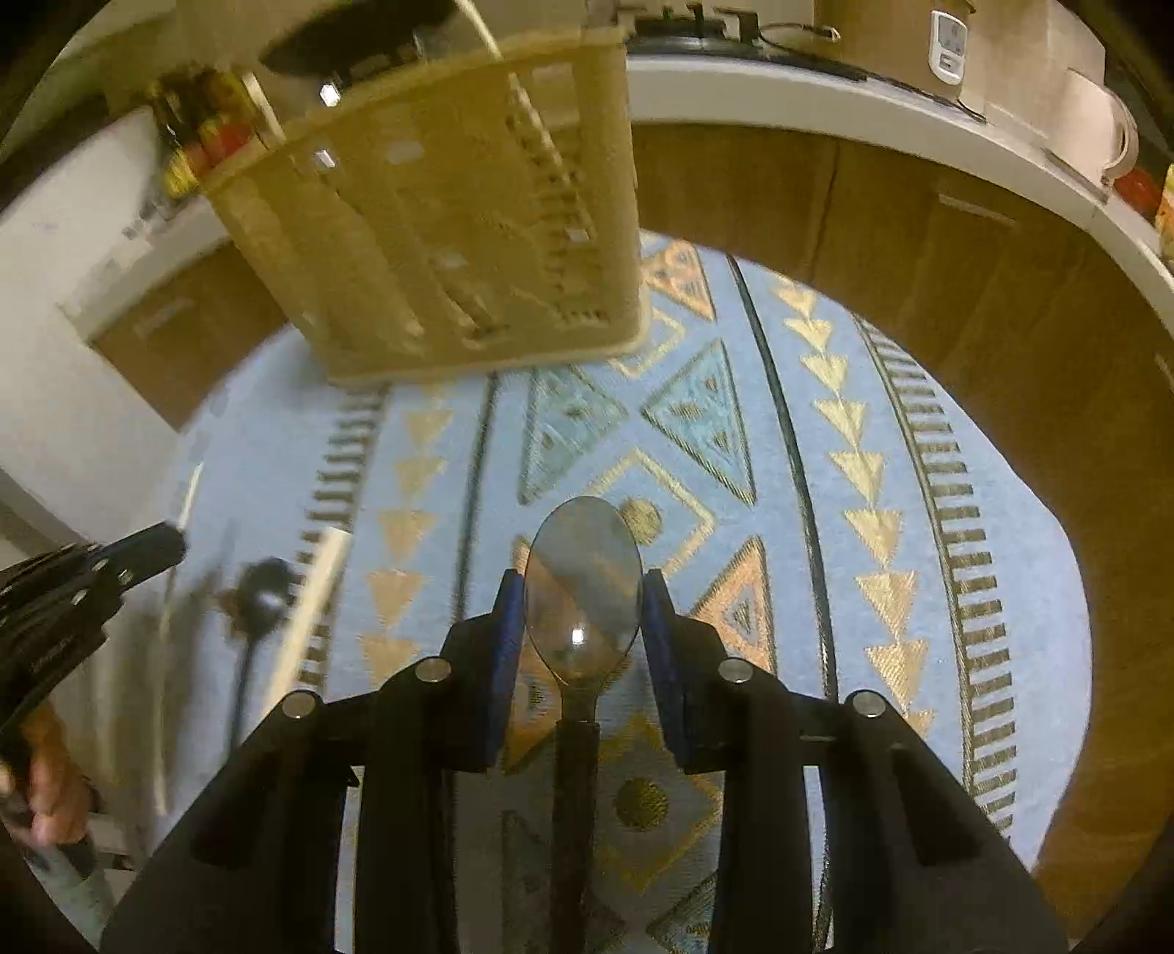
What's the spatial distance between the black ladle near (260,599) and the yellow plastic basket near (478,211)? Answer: ~19.4 centimetres
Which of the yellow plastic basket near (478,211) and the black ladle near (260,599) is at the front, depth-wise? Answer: the yellow plastic basket
